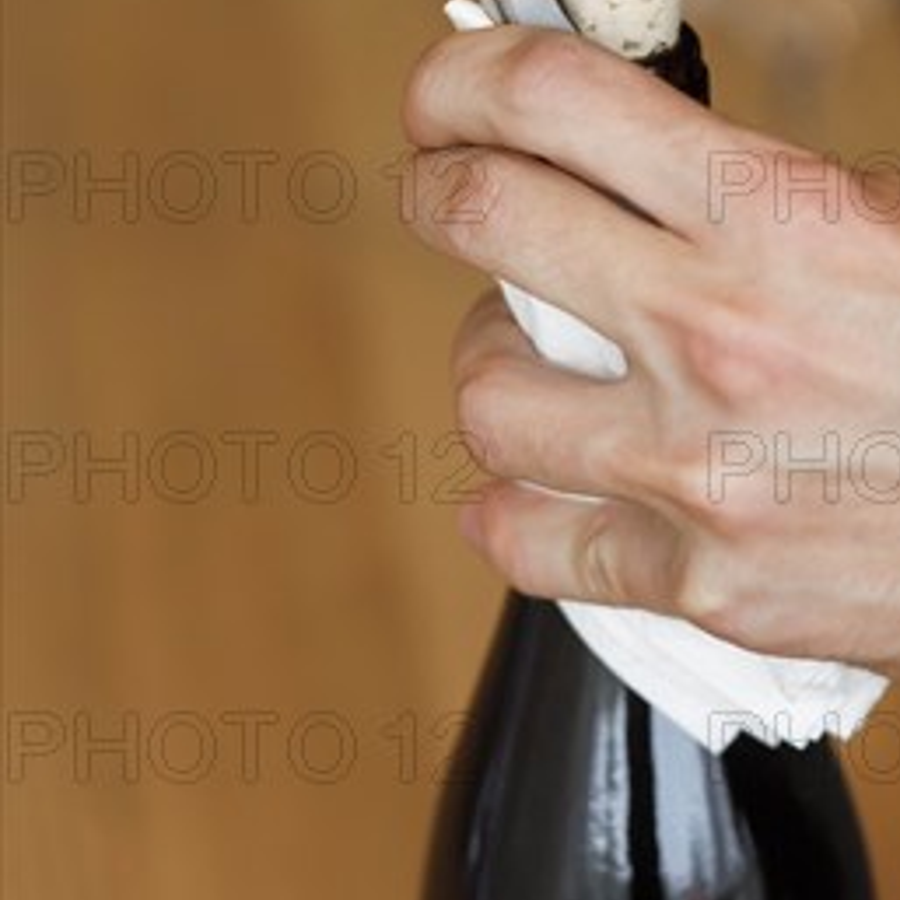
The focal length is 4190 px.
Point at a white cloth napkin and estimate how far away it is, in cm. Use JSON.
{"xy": [677, 646], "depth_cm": 64.1}
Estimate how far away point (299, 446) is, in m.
0.824
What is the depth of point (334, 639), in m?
0.770
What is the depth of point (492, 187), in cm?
61.5
